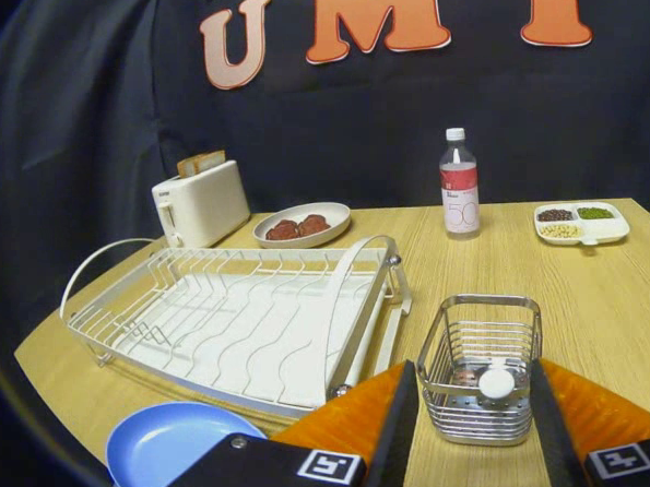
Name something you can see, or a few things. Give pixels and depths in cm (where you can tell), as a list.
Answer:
- white toaster (200, 204): 69.6 cm
- divided white tray (581, 223): 43.6 cm
- little wire basket (481, 370)
- clear bottle (459, 185)
- blue plate (167, 447)
- shallow dish (302, 225): 69.3 cm

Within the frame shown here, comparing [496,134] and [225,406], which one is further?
[496,134]

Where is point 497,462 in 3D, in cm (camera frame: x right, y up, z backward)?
(9.5, -17.5, -17.9)

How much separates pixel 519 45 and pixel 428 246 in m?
0.482

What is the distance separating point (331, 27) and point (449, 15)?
0.889 feet

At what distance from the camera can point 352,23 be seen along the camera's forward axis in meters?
0.654

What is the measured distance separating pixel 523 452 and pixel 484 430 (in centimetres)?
3.9

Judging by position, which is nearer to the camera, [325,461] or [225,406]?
[325,461]

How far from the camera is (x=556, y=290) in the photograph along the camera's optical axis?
0.339 metres

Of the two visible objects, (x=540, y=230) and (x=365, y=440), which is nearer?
(x=365, y=440)

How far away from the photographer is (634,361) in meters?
0.204

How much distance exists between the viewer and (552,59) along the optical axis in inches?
19.28

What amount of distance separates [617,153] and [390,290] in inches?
21.81

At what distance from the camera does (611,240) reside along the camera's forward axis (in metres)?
0.381

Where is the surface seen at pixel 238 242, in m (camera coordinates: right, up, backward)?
(-0.182, -0.001, -0.728)

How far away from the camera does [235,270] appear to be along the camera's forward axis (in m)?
0.597

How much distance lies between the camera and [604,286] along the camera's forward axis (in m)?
0.312

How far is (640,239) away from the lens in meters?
0.367
